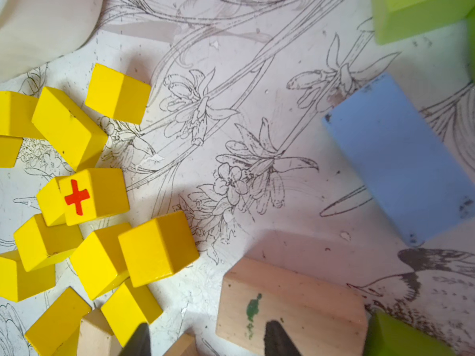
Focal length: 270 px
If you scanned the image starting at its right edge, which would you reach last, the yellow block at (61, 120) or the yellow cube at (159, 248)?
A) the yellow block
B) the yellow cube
A) the yellow block
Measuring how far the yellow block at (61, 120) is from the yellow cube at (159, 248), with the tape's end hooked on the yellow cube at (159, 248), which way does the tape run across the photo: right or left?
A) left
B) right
A) left
